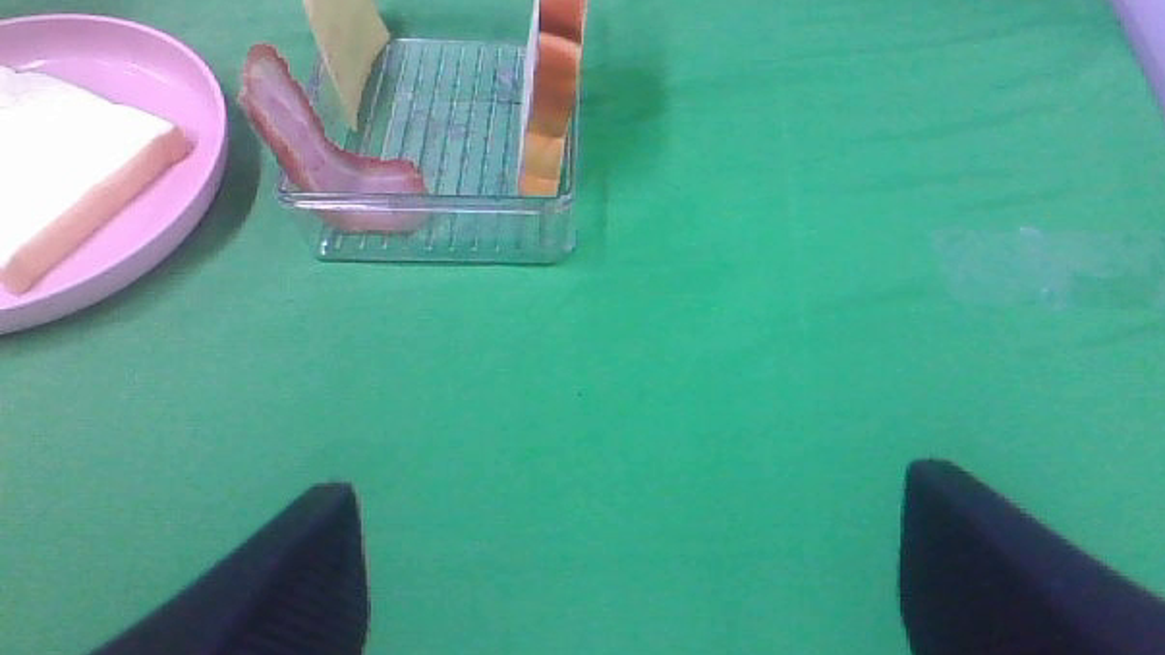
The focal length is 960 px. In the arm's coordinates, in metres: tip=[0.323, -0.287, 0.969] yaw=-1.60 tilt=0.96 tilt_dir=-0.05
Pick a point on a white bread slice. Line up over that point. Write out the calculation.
White bread slice: at (80, 153)
Going straight down, the gripper lands: below the picture
Error right in the picture ≈ -0.243 m
Error up in the picture ≈ 0.278 m
Picture right, in the arm's axes = (cos(yaw), sin(yaw)) = (cos(-1.60), sin(-1.60)) = (-0.029, -1.000)
Picture up, in the arm's axes = (-sin(yaw), cos(yaw)) = (1.000, -0.029)
Move = error right × picture right + error up × picture up = -0.243 × (-0.029, -1.000) + 0.278 × (1.000, -0.029) = (0.285, 0.235) m
New position = tip + move = (0.323, -0.287) + (0.285, 0.235) = (0.608, -0.052) m
Distance to move = √(0.285² + 0.235²) = 0.369 m
Lined up to begin with (within 0.02 m)? 0.369 ≥ 0.02, so no
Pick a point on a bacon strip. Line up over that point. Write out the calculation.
Bacon strip: at (273, 99)
Going straight down, the gripper lands: below the picture
Error right in the picture ≈ -0.139 m
Error up in the picture ≈ 0.267 m
Picture right, in the arm's axes = (cos(yaw), sin(yaw)) = (cos(-1.60), sin(-1.60)) = (-0.029, -1.000)
Picture up, in the arm's axes = (-sin(yaw), cos(yaw)) = (1.000, -0.029)
Move = error right × picture right + error up × picture up = -0.139 × (-0.029, -1.000) + 0.267 × (1.000, -0.029) = (0.271, 0.131) m
New position = tip + move = (0.323, -0.287) + (0.271, 0.131) = (0.594, -0.156) m
Distance to move = √(0.271² + 0.131²) = 0.301 m
Lined up to begin with (within 0.02 m)? 0.301 ≥ 0.02, so no
